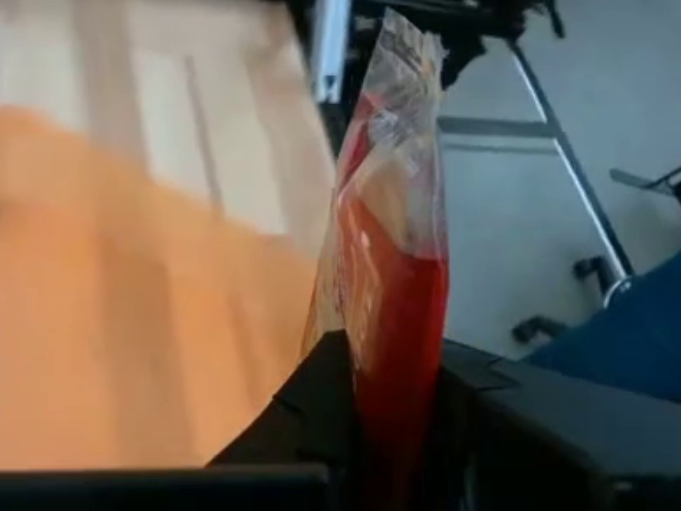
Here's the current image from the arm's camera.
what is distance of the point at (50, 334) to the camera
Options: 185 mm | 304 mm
304 mm
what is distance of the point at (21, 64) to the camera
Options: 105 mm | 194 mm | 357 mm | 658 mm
357 mm
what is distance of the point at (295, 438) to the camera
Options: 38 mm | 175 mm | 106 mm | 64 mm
64 mm
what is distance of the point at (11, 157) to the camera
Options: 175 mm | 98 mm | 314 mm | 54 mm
314 mm
